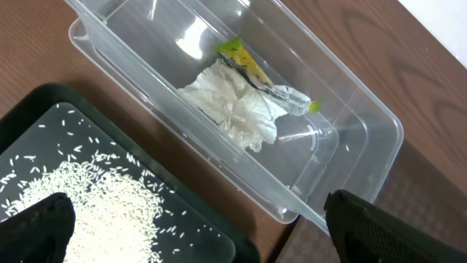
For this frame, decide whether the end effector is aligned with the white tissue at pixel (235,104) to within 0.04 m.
no

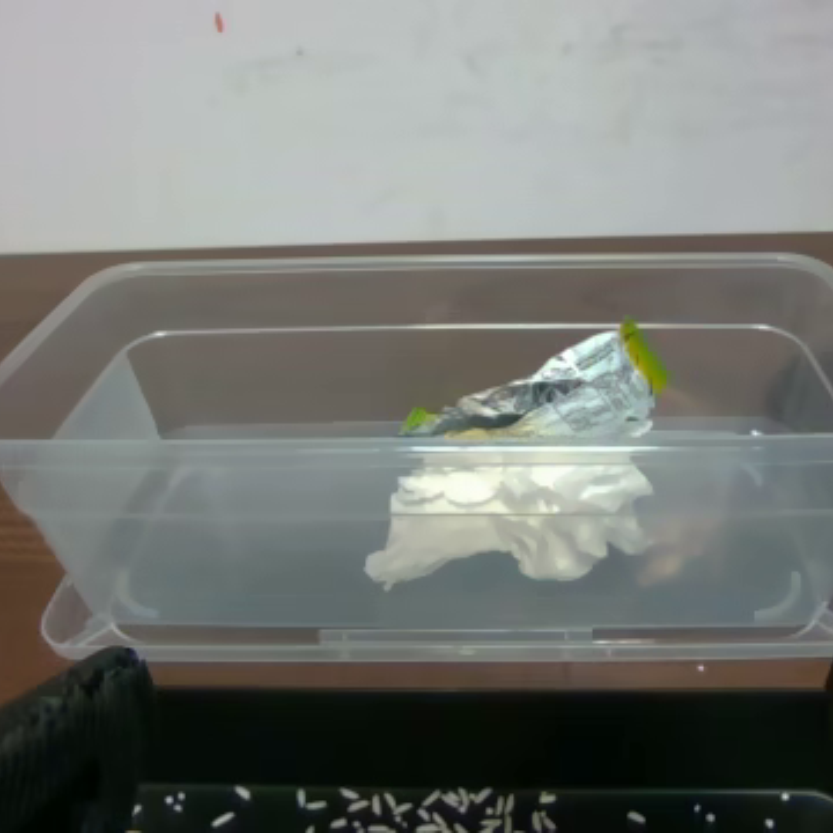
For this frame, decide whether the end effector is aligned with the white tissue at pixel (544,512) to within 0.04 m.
no

